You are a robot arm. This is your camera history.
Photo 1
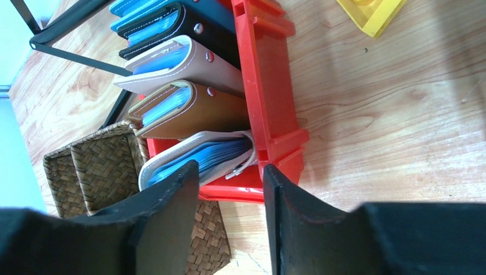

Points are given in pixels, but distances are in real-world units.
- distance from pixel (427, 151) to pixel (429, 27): 3.3 inches
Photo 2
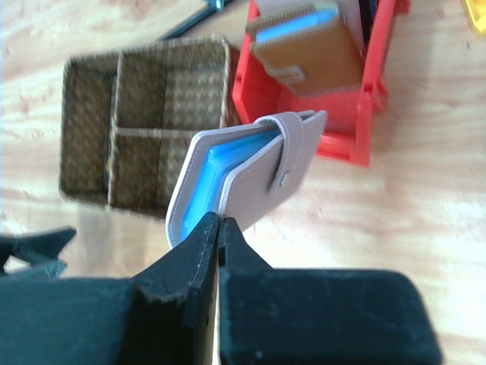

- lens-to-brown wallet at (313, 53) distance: 10.4 inches
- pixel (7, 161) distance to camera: 26.0 inches
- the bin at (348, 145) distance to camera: 11.0 inches
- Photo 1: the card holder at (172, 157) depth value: 6.3 inches
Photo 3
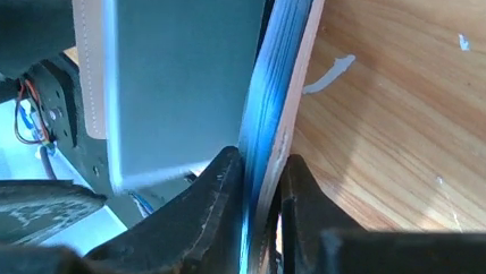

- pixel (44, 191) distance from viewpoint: 5.3 inches
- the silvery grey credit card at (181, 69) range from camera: 6.2 inches
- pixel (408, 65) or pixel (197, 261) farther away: Pixel (408, 65)
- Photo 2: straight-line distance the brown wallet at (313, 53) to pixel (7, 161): 26.8 inches
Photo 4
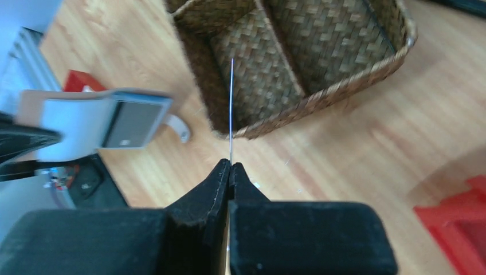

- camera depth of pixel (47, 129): 9.5 inches
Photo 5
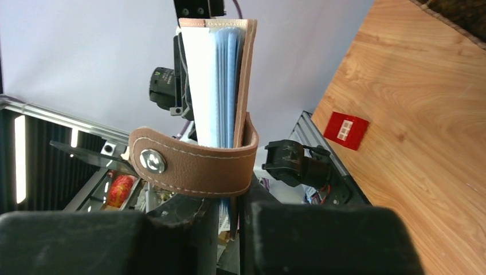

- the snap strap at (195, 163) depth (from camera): 3.3 inches
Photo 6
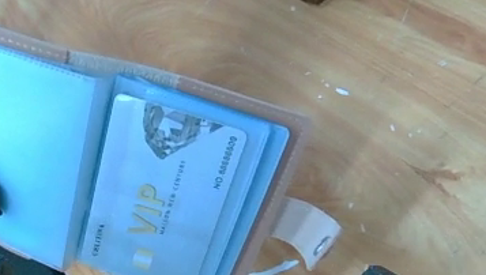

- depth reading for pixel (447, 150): 11.5 inches
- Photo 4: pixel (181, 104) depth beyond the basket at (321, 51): 3.4 inches
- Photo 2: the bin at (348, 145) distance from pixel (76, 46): 19.5 inches
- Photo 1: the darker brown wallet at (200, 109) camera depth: 6.0 inches
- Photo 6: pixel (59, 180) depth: 9.2 inches
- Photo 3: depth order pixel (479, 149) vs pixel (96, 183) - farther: Pixel (96, 183)
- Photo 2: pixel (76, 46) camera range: 21.2 inches
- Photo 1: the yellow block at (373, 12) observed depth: 6.5 inches
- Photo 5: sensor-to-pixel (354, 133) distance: 19.3 inches
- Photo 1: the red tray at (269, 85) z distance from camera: 6.6 inches
